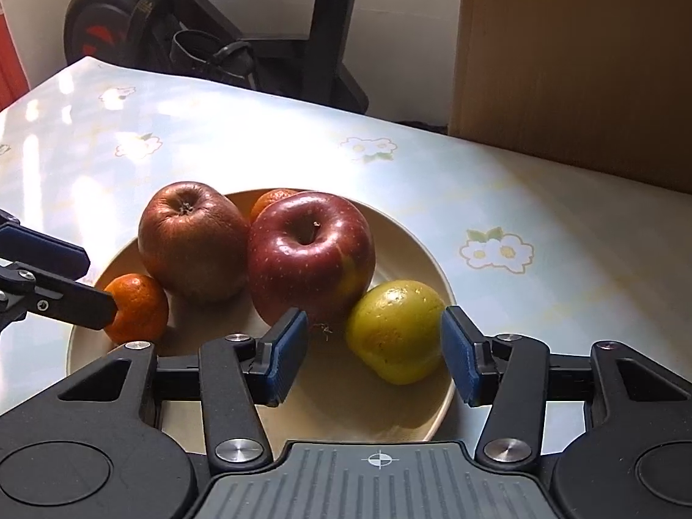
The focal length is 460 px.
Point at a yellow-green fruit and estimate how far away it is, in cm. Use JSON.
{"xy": [396, 330], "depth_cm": 18.0}
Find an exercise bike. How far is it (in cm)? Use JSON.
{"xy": [331, 7], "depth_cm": 68.0}
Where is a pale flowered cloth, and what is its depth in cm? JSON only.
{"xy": [610, 247], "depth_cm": 27.1}
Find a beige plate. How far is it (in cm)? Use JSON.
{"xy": [335, 406], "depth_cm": 19.3}
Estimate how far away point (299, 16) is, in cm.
100.0
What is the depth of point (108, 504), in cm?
4.2
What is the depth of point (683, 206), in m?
0.302
